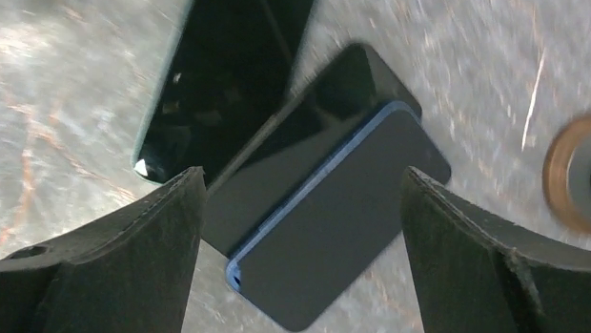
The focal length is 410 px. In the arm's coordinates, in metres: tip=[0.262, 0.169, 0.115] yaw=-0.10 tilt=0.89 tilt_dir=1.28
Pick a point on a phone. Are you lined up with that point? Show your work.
Phone: at (228, 78)
Going straight down, the gripper lands at: (267, 153)
Offset right in the image ≈ -0.021 m
Offset up in the image ≈ 0.043 m
Image right, in the arm's axes = (cos(yaw), sin(yaw)) = (cos(-0.10), sin(-0.10)) = (0.995, -0.100)
Image up, in the arm's axes = (-sin(yaw), cos(yaw)) = (0.100, 0.995)
Move = offset right × image right + offset up × image up = -0.021 × (0.995, -0.100) + 0.043 × (0.100, 0.995) = (-0.017, 0.045) m
Target = tip + move = (0.262, 0.169) + (-0.017, 0.045) = (0.245, 0.214) m
Distance to move = √((-0.017)² + 0.045²) = 0.048 m
Lined up (within 0.02 m)? 0.048 ≥ 0.02, so no
